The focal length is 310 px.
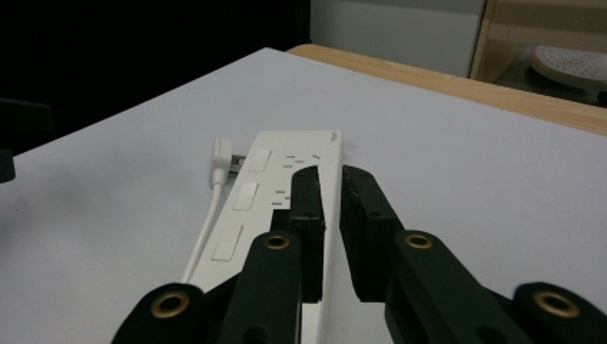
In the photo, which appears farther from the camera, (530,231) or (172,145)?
(172,145)

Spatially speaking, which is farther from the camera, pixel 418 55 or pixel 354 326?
pixel 418 55

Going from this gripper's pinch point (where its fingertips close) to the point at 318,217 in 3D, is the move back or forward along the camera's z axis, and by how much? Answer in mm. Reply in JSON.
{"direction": "back", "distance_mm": 32}

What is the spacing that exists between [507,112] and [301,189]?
1.103 feet

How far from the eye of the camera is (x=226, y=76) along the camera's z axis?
1.641 ft

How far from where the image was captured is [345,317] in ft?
0.621

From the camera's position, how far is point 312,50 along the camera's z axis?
1.940 feet

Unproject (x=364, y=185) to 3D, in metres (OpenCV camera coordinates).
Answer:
(0.015, 0.003, 0.076)

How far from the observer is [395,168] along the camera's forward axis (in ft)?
0.941

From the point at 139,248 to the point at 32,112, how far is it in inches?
6.27

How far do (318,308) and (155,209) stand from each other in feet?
0.604

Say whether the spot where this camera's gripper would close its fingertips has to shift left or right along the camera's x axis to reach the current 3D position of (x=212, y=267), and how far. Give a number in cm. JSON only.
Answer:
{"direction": "left", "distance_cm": 6.7}

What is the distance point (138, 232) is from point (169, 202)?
0.037 metres

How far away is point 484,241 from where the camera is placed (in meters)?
0.218

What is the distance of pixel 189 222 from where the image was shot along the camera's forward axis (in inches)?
10.39

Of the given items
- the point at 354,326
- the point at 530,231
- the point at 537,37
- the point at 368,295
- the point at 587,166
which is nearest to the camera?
the point at 368,295

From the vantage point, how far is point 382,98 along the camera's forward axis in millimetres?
390

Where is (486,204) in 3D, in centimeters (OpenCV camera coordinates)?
(14.4, 2.6, 24.3)

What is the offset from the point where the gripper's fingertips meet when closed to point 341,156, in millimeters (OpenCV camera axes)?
(26, -20, 172)

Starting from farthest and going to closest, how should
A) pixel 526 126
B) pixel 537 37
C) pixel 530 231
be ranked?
pixel 537 37 > pixel 526 126 > pixel 530 231

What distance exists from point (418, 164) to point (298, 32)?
128.4 centimetres

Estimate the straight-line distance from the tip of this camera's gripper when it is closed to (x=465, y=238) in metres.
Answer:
0.159

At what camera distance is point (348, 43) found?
1.532 metres

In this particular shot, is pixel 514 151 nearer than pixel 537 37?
Yes

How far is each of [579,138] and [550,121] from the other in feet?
0.196

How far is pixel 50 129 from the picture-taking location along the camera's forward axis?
11.30 inches

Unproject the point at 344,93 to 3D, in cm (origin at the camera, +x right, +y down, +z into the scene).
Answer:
(5.4, -10.2, 41.0)
